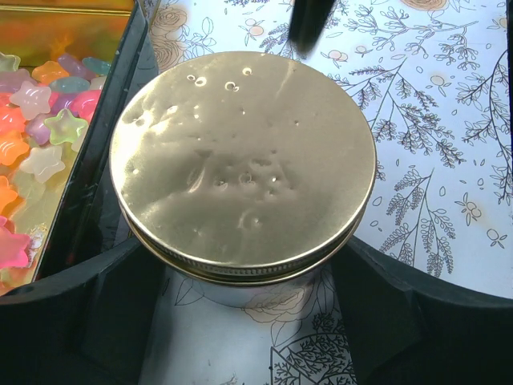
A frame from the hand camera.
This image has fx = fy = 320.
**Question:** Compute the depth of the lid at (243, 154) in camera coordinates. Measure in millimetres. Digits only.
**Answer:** 93

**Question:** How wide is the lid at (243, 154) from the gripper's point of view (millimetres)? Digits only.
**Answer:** 77

